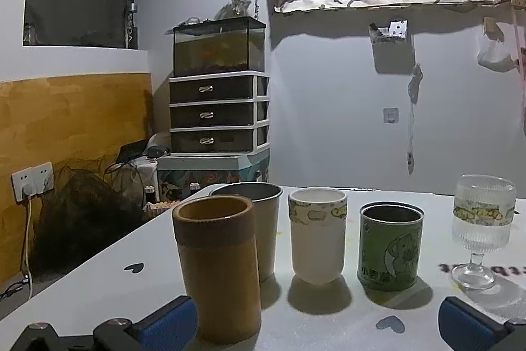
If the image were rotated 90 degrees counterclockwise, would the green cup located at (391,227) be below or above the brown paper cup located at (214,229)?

above

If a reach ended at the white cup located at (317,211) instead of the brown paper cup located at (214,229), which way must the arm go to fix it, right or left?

left

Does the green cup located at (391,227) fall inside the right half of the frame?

yes

